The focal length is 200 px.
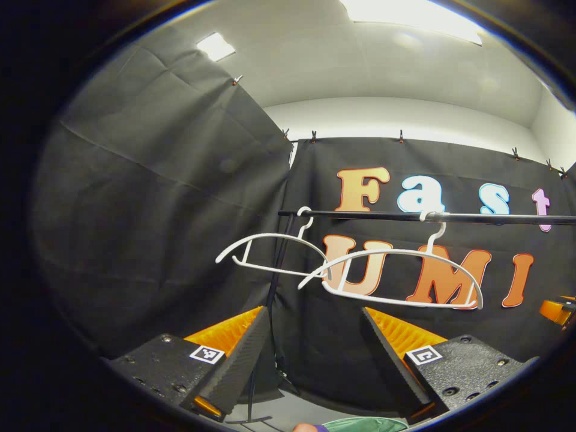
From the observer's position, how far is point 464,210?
570 millimetres

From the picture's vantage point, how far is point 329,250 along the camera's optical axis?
857mm

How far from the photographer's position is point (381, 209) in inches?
30.65

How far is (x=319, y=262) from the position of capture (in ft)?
2.994

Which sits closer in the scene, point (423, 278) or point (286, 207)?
point (423, 278)

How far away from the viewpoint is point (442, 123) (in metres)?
1.259

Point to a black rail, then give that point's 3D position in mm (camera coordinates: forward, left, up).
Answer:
[474, 218], at (198, -296, -2)

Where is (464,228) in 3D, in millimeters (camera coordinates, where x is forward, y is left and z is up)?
(544, -726, -59)

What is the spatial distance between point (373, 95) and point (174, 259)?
2647 mm

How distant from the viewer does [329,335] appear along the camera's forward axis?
29.27 inches

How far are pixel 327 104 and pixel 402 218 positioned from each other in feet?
8.089

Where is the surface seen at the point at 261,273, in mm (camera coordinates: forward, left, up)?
(928, 142, -330)

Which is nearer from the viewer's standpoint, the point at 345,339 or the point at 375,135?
the point at 345,339

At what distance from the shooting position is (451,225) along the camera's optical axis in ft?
1.917

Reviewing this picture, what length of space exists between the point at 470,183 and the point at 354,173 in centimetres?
61.2

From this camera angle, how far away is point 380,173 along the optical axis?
2.753 feet

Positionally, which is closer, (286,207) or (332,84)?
(286,207)

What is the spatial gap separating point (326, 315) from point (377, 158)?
36.93 inches

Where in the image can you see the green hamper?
(363, 425)
